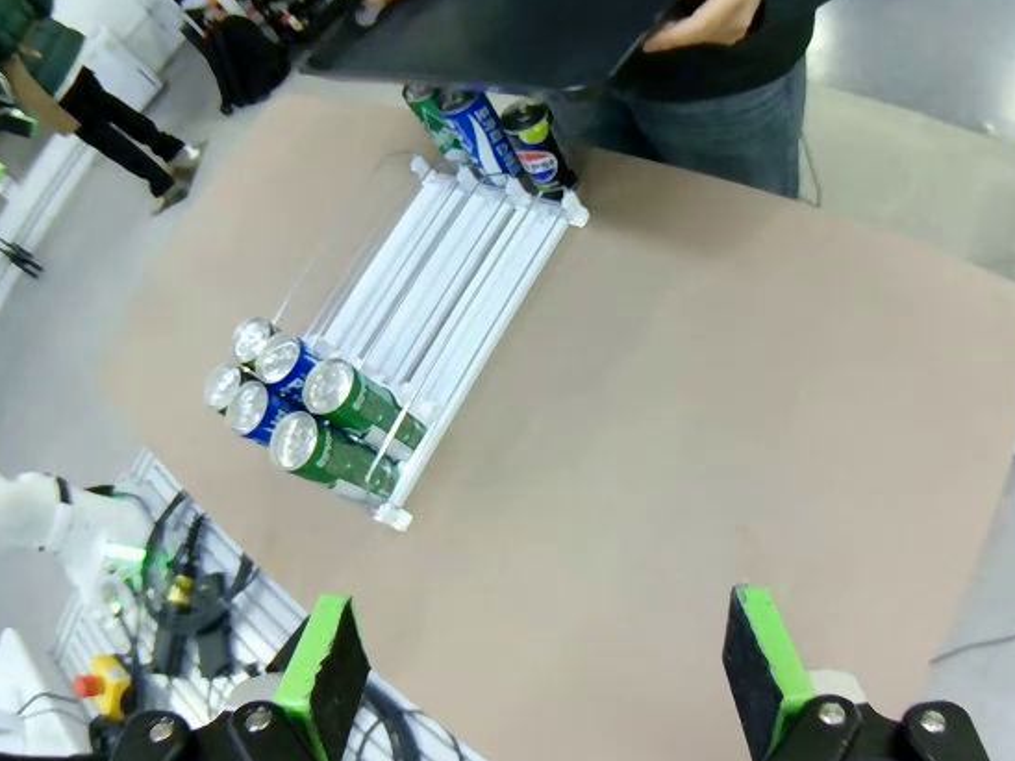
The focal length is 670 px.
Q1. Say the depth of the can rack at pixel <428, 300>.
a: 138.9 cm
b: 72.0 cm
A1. b

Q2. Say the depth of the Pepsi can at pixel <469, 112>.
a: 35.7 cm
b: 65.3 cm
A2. b

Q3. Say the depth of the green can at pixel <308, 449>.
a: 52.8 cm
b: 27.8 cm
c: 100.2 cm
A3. a

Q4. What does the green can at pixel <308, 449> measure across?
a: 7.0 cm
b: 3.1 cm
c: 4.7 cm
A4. c

